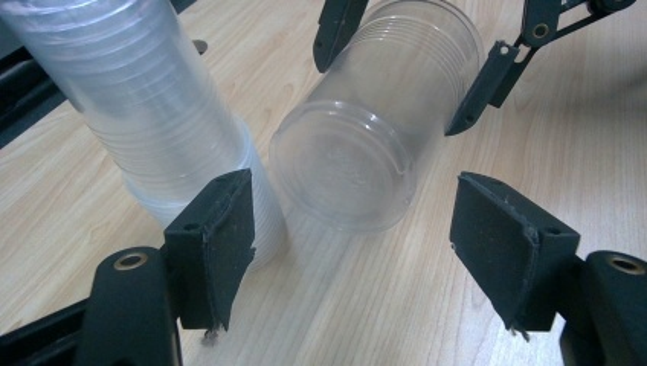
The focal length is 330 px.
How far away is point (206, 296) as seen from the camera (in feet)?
0.237

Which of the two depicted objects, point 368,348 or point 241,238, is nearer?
point 241,238

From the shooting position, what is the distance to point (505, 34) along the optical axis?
0.368 meters

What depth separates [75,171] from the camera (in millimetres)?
317

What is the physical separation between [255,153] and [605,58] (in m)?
0.357

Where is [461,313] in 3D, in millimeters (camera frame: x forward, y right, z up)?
(200, 84, -79)

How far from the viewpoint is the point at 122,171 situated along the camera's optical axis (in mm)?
155

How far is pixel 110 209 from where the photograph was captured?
283 millimetres

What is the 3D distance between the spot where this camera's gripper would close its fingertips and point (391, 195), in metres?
0.018

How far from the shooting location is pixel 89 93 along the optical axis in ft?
0.393

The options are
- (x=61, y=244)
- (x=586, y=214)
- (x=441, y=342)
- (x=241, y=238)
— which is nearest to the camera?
(x=241, y=238)

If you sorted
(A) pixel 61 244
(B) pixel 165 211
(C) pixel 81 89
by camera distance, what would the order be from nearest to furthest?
1. (C) pixel 81 89
2. (B) pixel 165 211
3. (A) pixel 61 244

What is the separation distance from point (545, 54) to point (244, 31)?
0.357 meters

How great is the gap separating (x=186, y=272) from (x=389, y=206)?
79 mm

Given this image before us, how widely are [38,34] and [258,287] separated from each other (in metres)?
0.175

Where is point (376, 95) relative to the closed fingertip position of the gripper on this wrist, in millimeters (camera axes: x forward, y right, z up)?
(4, 9, 39)

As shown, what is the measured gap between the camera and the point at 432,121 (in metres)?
0.127

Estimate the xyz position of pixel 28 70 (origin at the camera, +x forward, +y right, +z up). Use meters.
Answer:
(1.646, -1.477, 0.563)

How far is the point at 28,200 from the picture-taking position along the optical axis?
301mm

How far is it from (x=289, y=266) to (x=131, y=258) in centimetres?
16.9

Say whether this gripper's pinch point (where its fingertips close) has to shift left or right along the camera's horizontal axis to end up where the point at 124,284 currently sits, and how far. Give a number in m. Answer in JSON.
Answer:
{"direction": "left", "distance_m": 0.046}

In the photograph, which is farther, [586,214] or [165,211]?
[586,214]

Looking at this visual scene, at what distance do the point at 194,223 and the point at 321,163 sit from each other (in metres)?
0.062

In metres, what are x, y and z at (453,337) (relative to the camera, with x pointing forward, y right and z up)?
(0.192, 0.076, -0.090)

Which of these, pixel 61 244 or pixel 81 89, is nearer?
pixel 81 89

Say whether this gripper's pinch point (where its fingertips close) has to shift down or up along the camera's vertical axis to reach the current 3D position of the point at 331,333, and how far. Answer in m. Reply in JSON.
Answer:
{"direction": "down", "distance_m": 0.084}

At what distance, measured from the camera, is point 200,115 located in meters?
0.146
